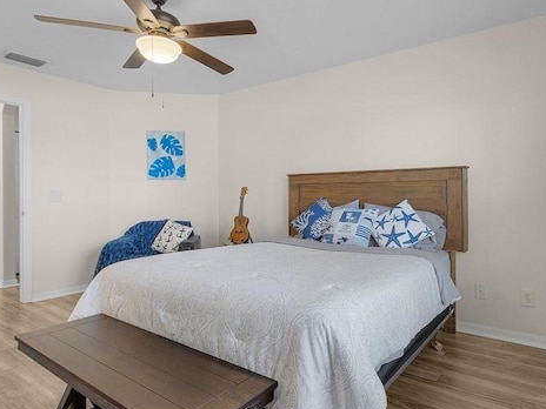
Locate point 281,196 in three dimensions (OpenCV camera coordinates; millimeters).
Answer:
(114, -89, 4124)

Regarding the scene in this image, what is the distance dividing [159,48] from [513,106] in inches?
99.5

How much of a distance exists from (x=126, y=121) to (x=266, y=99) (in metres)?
1.81

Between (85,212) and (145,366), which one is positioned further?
(85,212)

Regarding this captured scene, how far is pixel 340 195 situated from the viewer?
135 inches

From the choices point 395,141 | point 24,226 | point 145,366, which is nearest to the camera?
point 145,366

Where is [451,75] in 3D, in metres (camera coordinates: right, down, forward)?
(1.49, -1.07, 2.85)

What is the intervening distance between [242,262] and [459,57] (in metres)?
2.40

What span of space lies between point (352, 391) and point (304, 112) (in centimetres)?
314

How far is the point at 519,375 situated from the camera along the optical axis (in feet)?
6.72

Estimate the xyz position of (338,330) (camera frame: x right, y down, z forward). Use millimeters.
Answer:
(237, 452, 1266)

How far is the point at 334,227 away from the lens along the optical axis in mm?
3001

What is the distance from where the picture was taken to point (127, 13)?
8.77 ft

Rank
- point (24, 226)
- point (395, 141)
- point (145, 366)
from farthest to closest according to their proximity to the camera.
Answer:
1. point (24, 226)
2. point (395, 141)
3. point (145, 366)

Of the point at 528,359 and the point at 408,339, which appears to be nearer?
the point at 408,339

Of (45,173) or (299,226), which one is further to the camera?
(45,173)

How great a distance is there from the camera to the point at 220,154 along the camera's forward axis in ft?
15.9

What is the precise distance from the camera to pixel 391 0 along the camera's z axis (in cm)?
235

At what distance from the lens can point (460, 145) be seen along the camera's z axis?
2797 mm

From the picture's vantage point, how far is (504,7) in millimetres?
2354

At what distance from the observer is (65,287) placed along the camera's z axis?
14.2ft

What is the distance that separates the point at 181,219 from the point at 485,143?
362 cm

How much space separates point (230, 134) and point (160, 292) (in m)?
3.18
